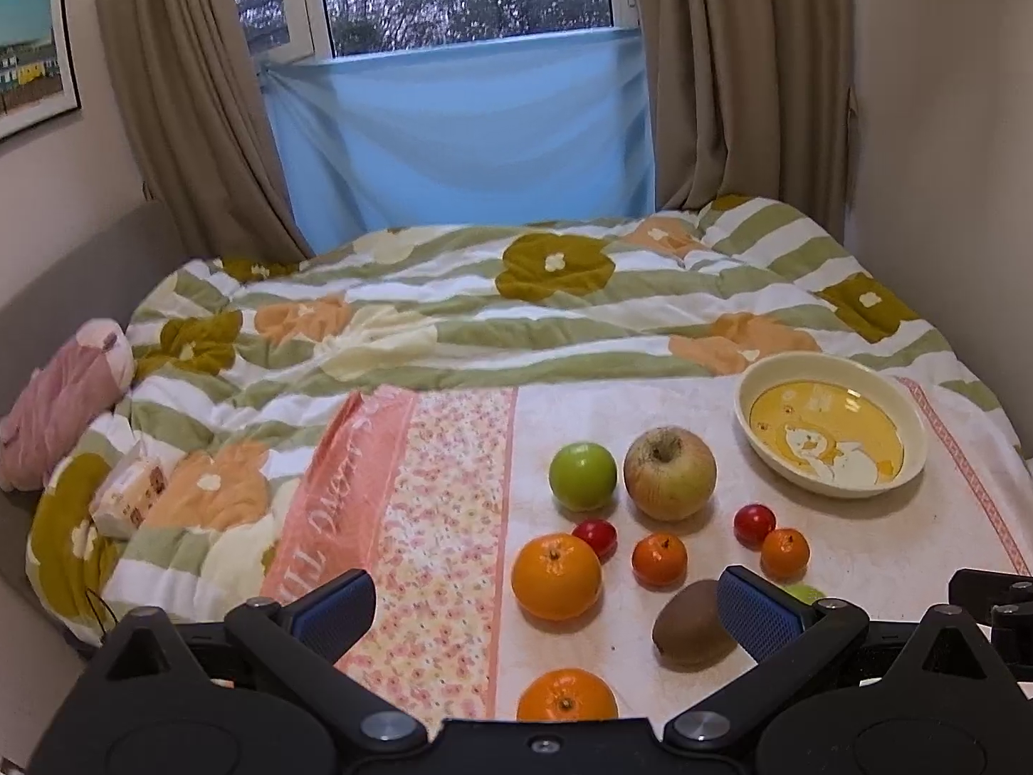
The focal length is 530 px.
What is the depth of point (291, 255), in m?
1.45
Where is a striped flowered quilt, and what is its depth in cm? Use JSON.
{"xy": [248, 355], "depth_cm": 99.5}
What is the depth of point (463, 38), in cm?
120.1
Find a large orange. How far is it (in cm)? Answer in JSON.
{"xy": [556, 574], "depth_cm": 34.4}
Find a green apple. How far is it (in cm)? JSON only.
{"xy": [584, 471], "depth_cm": 41.2}
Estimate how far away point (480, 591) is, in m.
0.39
